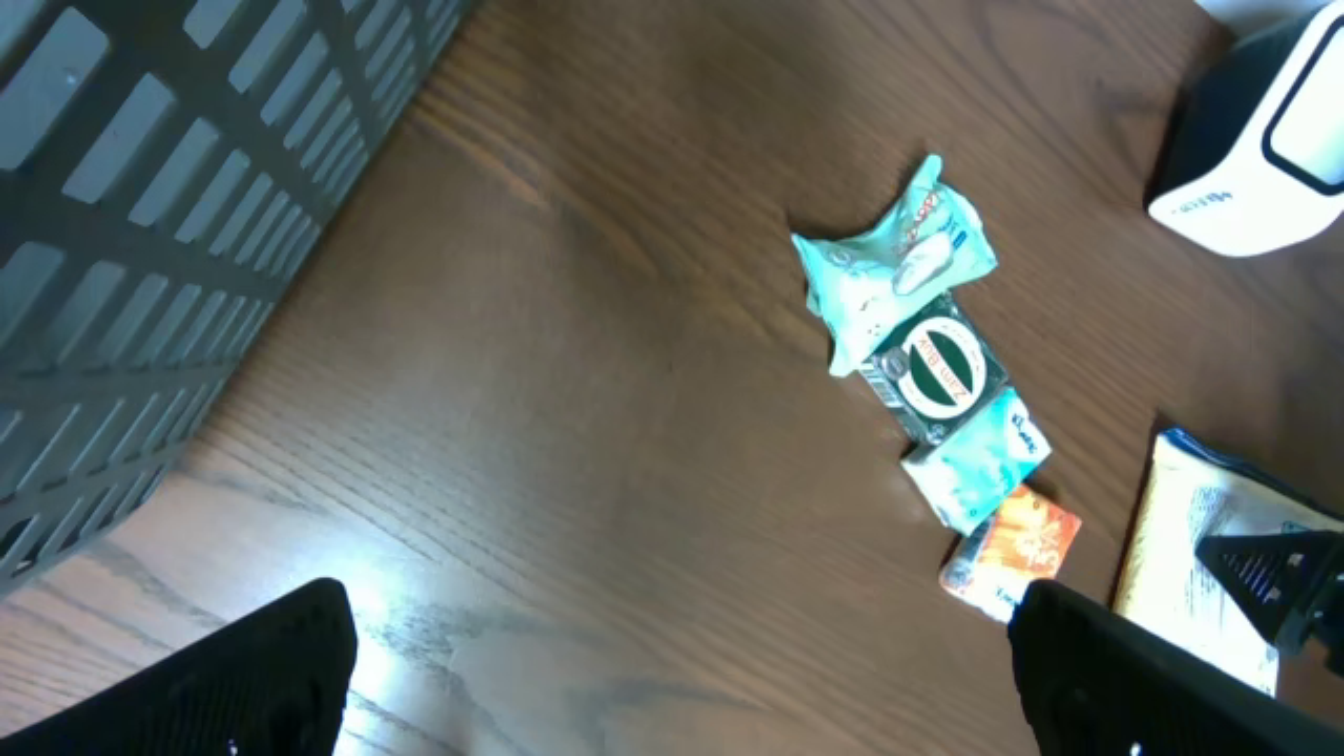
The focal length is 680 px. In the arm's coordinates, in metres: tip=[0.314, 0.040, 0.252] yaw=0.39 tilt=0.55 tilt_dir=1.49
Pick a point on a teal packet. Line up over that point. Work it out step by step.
Teal packet: pixel (878, 274)
Going straight down, the gripper lands at: (538, 460)
Gap right in the image ~ 0.170 m
Gap up in the image ~ 0.099 m
Image right, in the arm's axes = (cos(yaw), sin(yaw)) = (cos(0.39), sin(0.39)) = (0.925, 0.380)
Image up, in the arm's axes = (-sin(yaw), cos(yaw)) = (-0.380, 0.925)
Move = gap right * image right + gap up * image up = 0.170 * (0.925, 0.380) + 0.099 * (-0.380, 0.925) = (0.120, 0.156) m
Goal = tip + move = (0.314, 0.040) + (0.120, 0.156) = (0.434, 0.196) m
Length of the move = sqrt(0.120**2 + 0.156**2) = 0.197 m
Lined up already (within 0.02 m)? 0.197 >= 0.02, so no
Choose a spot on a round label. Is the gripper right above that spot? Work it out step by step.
Round label: pixel (946, 379)
Going straight down, the gripper lands at: (538, 460)
Gap right in the image ~ 0.218 m
Gap up in the image ~ 0.044 m
Image right, in the arm's axes = (cos(yaw), sin(yaw)) = (cos(0.39), sin(0.39)) = (0.925, 0.380)
Image up, in the arm's axes = (-sin(yaw), cos(yaw)) = (-0.380, 0.925)
Move = gap right * image right + gap up * image up = 0.218 * (0.925, 0.380) + 0.044 * (-0.380, 0.925) = (0.185, 0.124) m
Goal = tip + move = (0.314, 0.040) + (0.185, 0.124) = (0.499, 0.164) m
Length of the move = sqrt(0.185**2 + 0.124**2) = 0.223 m
Lined up (within 0.02 m)? 0.223 >= 0.02, so no
